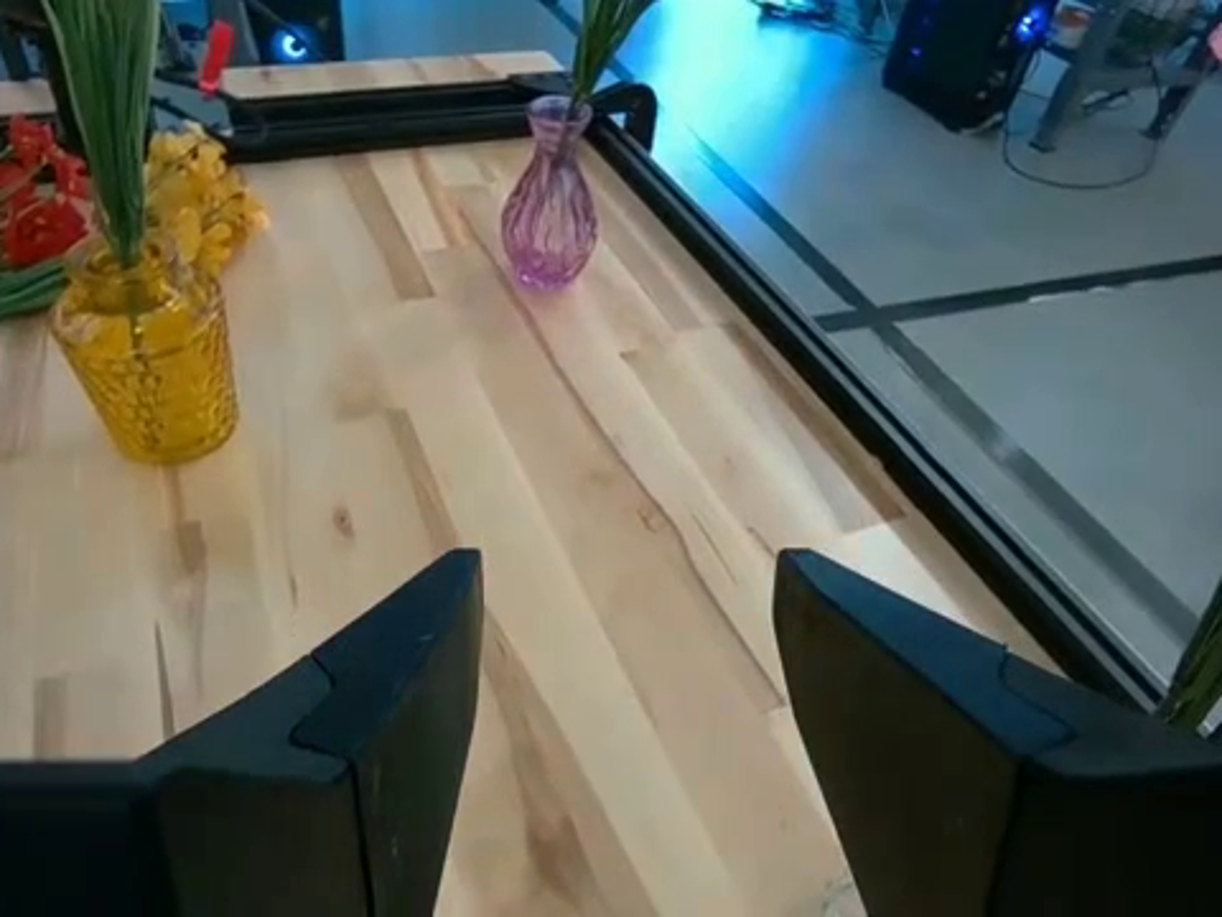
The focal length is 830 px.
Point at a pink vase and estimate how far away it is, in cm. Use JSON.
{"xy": [551, 220], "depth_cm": 50.1}
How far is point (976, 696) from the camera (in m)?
0.068
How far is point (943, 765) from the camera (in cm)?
7.1
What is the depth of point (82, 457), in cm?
39.8
